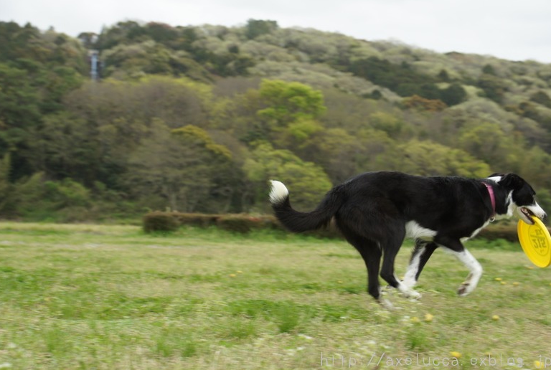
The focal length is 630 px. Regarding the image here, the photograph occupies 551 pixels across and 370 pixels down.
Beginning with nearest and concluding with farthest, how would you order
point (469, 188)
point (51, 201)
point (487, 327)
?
point (487, 327) < point (469, 188) < point (51, 201)

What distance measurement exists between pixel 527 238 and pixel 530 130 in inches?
1363

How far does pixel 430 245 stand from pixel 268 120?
86.7ft

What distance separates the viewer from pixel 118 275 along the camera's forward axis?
874cm

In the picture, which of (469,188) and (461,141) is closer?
(469,188)

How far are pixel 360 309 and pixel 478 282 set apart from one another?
3.03m

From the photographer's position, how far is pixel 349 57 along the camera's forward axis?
6178cm

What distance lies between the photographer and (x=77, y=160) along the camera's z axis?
1269 inches

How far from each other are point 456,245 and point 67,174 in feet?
91.9

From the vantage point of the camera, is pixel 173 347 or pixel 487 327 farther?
pixel 487 327

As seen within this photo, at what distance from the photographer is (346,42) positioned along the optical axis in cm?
6901

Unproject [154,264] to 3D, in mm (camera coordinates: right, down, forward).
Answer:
(-1961, 1298, 10267)

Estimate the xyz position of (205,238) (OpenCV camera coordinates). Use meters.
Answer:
(-1.97, 1.50, 17.80)

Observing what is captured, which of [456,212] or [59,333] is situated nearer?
[59,333]

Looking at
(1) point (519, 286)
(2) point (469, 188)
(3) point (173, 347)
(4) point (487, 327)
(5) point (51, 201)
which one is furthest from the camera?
(5) point (51, 201)

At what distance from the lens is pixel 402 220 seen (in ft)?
22.3

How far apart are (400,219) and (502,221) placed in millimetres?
16719

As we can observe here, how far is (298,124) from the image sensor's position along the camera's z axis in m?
32.4

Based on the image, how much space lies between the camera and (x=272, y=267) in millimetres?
10124

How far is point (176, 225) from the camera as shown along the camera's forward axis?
740 inches

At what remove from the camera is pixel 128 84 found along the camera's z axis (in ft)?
124

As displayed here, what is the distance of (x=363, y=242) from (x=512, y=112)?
4164 cm

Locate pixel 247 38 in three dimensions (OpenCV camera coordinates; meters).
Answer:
(-3.12, -16.15, 69.50)
